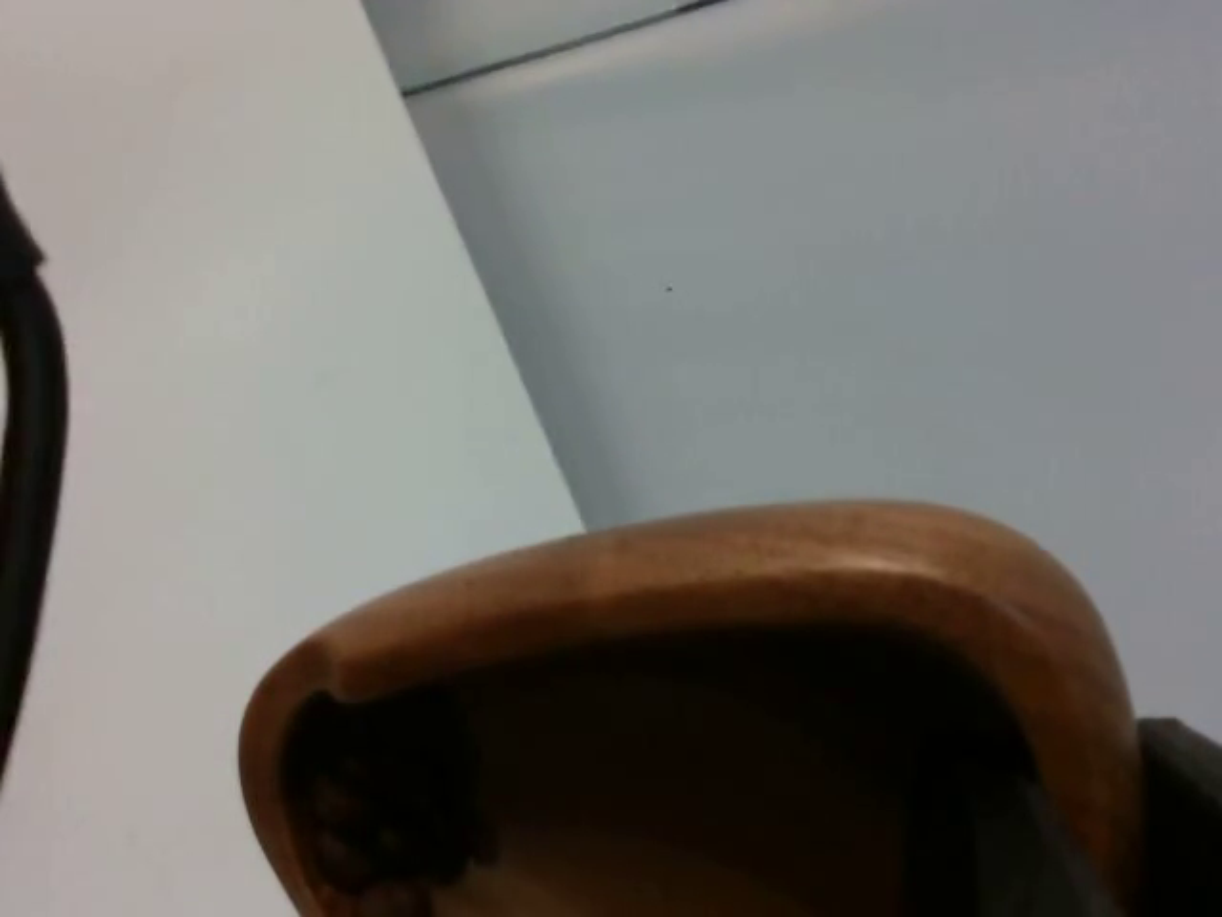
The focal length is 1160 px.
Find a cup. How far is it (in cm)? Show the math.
Location: (707, 725)
Opposite edges: (249, 709), (1131, 709)
Apparent size = 1131 − 249 = 882 px
True size ≈ 9.3 cm
Depth = focal length × true size / apparent size = 1160 × 9.3 / 882 = 12.2 cm
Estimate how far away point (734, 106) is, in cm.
45.6
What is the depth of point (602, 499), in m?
0.62
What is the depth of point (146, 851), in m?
0.39
